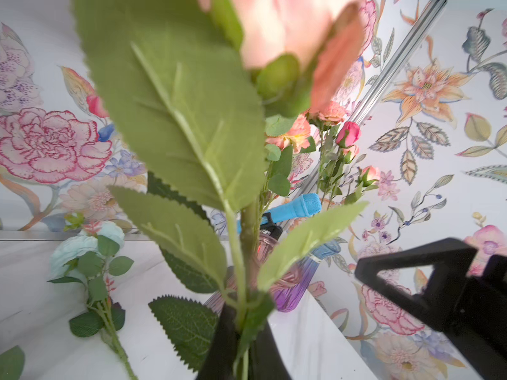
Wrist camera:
> From the hand camera, give the bloom at 4,67's vertical offset from the gripper centerline.
Estimate: 9.1 cm up.
> Where is the bloom at 4,67 left-right relative to the gripper fingers, and how far?
31.2 cm left, more or less.
> To center the gripper on the pink rose at 47,147, go left or right?
Left, that's it.
